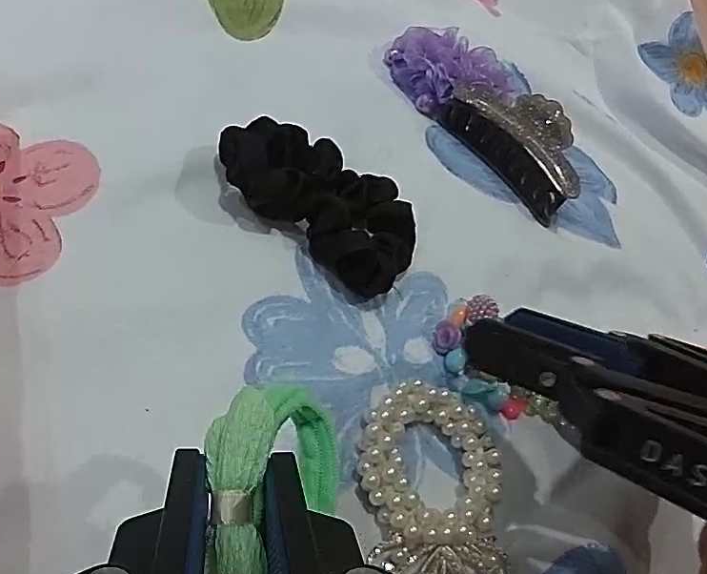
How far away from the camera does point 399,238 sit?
244mm

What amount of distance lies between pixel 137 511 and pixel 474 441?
122mm

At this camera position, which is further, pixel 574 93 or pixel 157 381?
pixel 574 93

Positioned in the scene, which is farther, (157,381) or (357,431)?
(357,431)

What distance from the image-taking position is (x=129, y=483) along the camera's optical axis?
156mm

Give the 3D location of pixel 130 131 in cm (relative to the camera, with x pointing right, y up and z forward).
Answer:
(-9.1, 6.7, 22.8)

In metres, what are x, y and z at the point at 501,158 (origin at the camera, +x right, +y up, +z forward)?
(0.088, 0.074, 0.333)

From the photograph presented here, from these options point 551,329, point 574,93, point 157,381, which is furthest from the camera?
point 574,93

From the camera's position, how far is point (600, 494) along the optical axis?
0.229 metres

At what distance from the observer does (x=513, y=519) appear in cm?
20.3

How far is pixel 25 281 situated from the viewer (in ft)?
0.574

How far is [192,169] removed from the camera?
0.231 meters

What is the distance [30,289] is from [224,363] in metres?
0.071

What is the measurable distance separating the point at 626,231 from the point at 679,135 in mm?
260

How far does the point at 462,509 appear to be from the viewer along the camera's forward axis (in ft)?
0.634

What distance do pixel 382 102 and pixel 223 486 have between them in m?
0.262

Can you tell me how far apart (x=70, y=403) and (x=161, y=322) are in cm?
4.3

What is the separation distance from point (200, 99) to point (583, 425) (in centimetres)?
20.8

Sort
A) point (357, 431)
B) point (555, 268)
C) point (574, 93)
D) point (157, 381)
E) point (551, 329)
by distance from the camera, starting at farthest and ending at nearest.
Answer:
1. point (574, 93)
2. point (555, 268)
3. point (551, 329)
4. point (357, 431)
5. point (157, 381)

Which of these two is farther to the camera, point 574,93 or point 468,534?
point 574,93

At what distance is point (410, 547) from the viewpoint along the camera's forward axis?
0.585 feet

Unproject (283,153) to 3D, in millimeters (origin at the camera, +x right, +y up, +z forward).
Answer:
(-27, 54, 231)

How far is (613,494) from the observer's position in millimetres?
232
